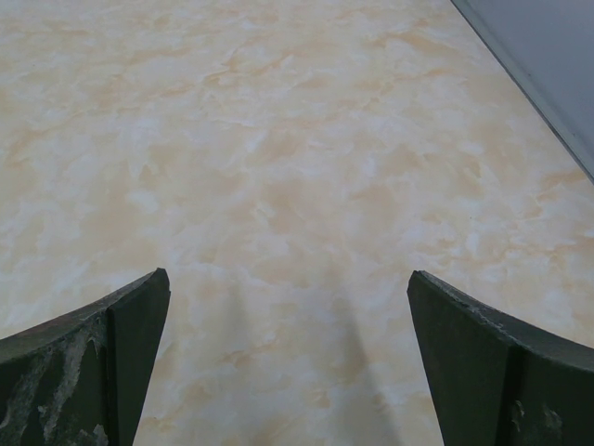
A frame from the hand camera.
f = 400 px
The spot at [94, 221] is how far from the camera? In millimeters, please.
=> ~253 millimeters
The spot at [417, 119] vs the spot at [593, 296], which is nearer the lens?
=> the spot at [593, 296]
Checking: how far is the spot at [583, 385] from my camera right now? In millimeters, please.
=> ~60 millimeters
Is the distance from the camera to the spot at [321, 408] greater than the distance to the spot at [348, 148]? Return a boolean.
=> false
distance camera the spot at [569, 398]
In millimeters, please.
=> ~63 millimeters
How far from the spot at [593, 296] is the spot at [583, 385]? In millimeters, please.
=> ~205 millimeters
